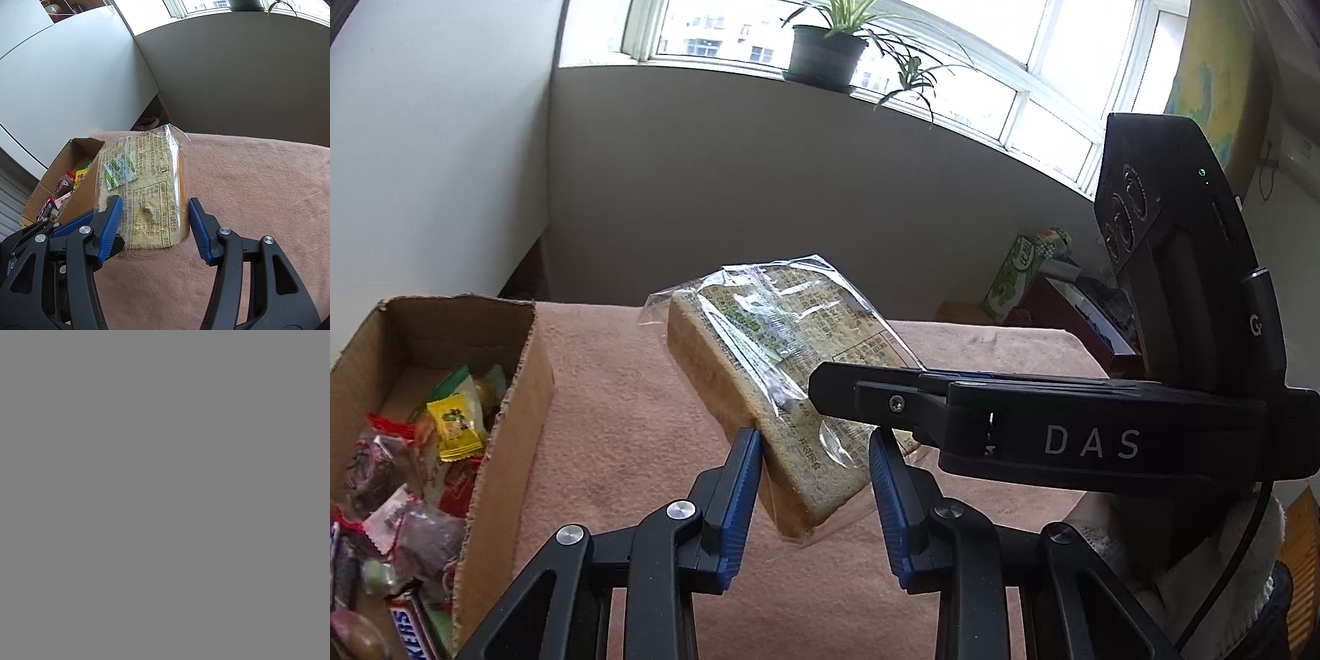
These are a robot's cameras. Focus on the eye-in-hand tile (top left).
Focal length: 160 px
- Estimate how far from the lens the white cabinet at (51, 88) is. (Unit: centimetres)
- 31.2 centimetres
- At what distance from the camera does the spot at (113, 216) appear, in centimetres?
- 9.2 centimetres
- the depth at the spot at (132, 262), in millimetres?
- 183 millimetres
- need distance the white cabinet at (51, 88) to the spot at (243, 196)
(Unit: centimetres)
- 50.7 centimetres
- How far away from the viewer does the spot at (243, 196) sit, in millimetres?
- 188 millimetres
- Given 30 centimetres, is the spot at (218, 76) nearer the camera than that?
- no
